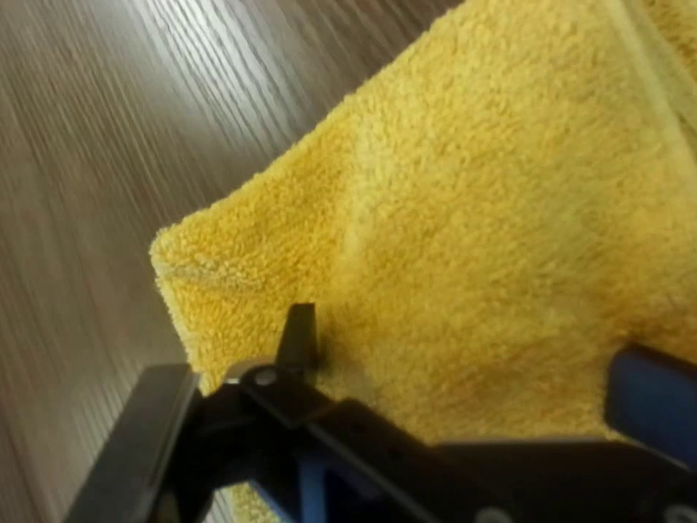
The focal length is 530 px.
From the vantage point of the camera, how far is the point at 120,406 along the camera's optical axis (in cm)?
20.6

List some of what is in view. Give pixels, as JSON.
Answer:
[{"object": "towel", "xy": [488, 182]}]

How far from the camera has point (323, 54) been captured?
0.188 metres

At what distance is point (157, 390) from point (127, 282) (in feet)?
0.377

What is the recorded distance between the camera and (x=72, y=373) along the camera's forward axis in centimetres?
21.8

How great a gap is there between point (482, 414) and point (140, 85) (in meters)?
0.183

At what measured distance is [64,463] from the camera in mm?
214

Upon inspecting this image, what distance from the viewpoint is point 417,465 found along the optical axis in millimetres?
80

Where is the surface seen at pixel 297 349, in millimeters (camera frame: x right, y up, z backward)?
(-12, -22, -131)

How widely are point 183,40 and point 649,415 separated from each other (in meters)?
0.206

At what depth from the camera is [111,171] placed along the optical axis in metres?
0.223

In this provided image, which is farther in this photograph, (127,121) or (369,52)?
(127,121)

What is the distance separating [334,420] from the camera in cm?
9.4

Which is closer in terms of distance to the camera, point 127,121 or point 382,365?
point 382,365

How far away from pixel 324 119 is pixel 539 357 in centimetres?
10.5

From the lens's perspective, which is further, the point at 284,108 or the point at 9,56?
the point at 9,56

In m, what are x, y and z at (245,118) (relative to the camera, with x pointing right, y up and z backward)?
(-0.038, 0.053, -0.198)

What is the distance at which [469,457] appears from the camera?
0.089 m
